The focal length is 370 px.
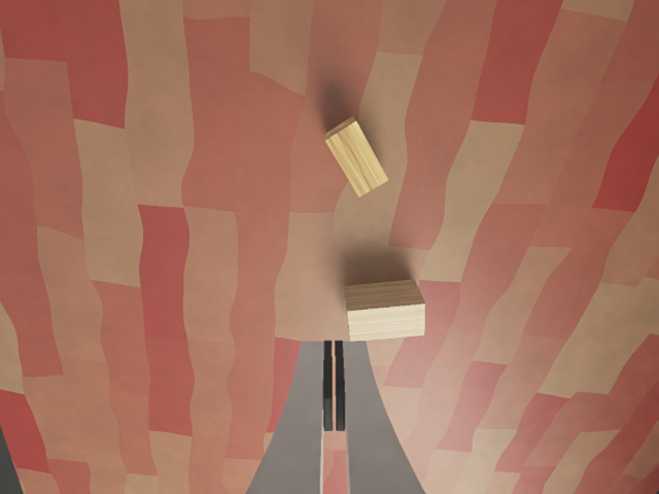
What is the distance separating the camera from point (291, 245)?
39.2cm

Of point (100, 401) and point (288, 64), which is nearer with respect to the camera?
point (288, 64)

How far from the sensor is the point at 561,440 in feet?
1.788

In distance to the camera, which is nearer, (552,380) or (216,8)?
(216,8)

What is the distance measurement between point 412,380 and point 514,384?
13.9cm

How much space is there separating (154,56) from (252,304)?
0.262 metres

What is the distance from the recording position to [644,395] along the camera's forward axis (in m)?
0.507

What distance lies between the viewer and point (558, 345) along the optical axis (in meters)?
0.463

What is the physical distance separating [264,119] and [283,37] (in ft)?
0.227

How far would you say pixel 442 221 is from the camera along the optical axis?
1.262ft

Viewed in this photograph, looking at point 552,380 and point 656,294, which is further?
point 552,380

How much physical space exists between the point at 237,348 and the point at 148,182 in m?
0.220

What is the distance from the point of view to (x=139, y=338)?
441 mm

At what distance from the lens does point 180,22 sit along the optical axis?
0.986 feet

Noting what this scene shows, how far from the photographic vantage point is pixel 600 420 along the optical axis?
1.729 ft

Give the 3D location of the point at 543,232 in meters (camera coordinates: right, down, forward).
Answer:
(0.229, -0.016, 0.393)

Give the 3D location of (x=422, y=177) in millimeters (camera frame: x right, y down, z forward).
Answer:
(92, -69, 363)
